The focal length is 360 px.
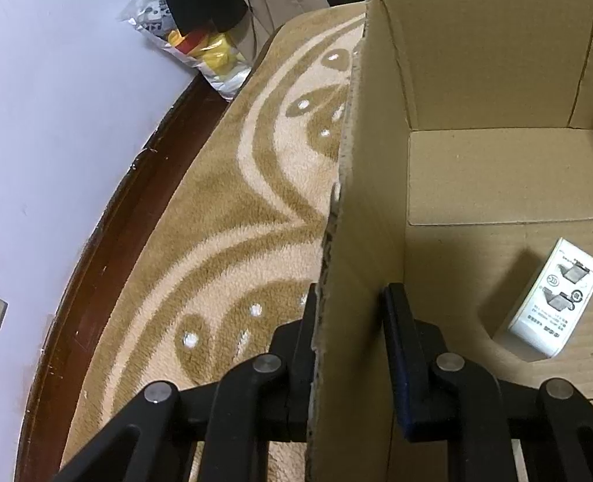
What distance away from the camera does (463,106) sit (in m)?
0.18

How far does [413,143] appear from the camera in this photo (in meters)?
0.21

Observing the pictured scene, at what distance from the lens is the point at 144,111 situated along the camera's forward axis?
0.98 m

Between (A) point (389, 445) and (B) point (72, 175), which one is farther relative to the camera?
(B) point (72, 175)

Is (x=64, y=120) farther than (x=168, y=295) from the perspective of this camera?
Yes

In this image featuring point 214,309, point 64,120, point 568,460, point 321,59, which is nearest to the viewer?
point 568,460

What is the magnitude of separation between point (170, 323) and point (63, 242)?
33.14 inches

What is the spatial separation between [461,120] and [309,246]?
12.6 cm

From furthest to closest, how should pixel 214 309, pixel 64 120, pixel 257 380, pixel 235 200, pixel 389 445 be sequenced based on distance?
pixel 64 120 > pixel 235 200 > pixel 214 309 > pixel 389 445 > pixel 257 380

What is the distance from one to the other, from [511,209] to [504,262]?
0.104 ft

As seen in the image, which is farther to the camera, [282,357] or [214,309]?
[214,309]

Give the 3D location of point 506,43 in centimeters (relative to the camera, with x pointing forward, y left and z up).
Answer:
(13.6, -10.2, 9.8)

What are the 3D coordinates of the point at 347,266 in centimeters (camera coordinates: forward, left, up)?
(9.3, -1.3, -0.7)

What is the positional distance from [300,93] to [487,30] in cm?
20.8

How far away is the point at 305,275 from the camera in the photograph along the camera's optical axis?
0.736 feet

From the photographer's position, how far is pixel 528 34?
126 mm

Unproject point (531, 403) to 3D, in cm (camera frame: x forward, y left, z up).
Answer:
(6.1, -4.9, -3.8)

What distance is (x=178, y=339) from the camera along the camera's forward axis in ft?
0.79

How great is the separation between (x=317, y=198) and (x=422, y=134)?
8.4cm

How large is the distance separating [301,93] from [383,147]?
0.21 metres

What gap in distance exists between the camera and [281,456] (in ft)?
0.56

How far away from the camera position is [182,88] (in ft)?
3.51

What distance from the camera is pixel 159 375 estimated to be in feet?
0.76
